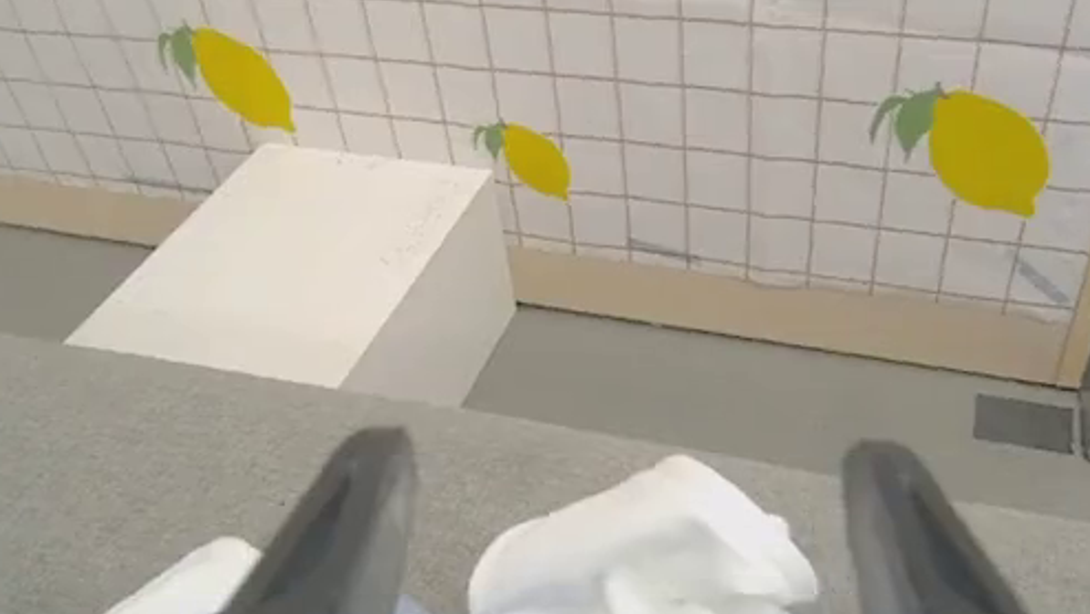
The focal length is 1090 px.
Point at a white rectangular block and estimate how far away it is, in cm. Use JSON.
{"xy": [301, 268], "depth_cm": 80.8}
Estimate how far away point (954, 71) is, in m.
0.703
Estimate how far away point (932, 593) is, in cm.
8.9
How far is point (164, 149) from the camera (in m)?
0.990
